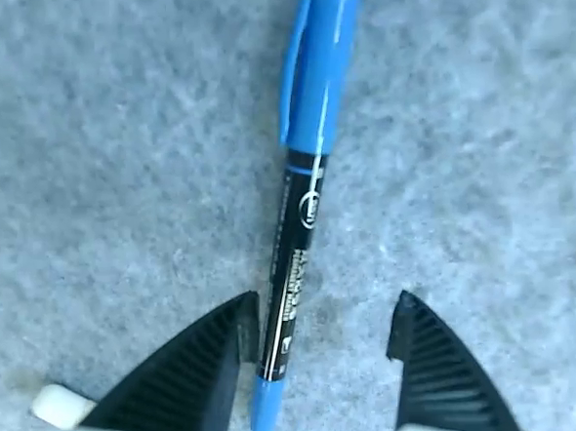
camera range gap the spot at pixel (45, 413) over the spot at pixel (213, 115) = 1.1 inches
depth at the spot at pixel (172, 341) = 4.0 inches
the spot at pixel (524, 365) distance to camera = 5.9 inches
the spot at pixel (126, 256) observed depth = 5.4 inches
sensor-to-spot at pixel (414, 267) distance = 5.4 inches
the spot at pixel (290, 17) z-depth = 4.4 inches
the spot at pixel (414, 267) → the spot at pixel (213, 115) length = 3.0 inches
